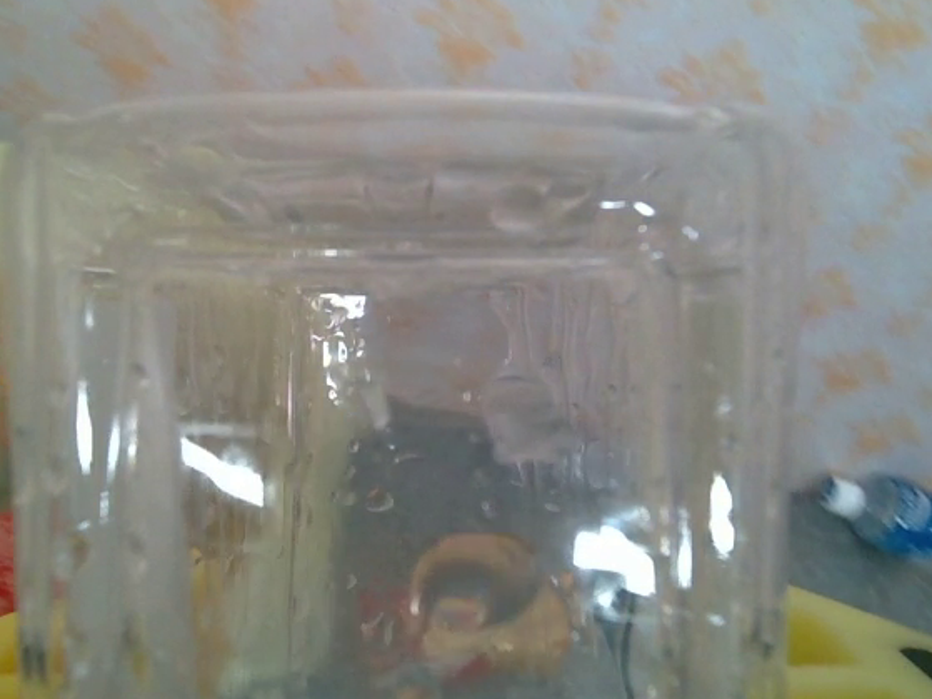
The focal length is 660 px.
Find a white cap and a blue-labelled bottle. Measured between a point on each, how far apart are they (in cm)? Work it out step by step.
White cap: pixel (841, 494), depth ≈ 58.2 cm
Blue-labelled bottle: pixel (892, 514), depth ≈ 56.2 cm
Difference in the image plane ≈ 3.4 cm
Depth difference = 58.2 − 56.2 = 2.0 cm
Total distance = √(difference in the image plane² + depth difference²) = √(3.4² + 2.0²) = 3.9 cm
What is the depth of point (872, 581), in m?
0.576
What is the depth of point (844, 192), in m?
0.408
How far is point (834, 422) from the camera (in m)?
0.561
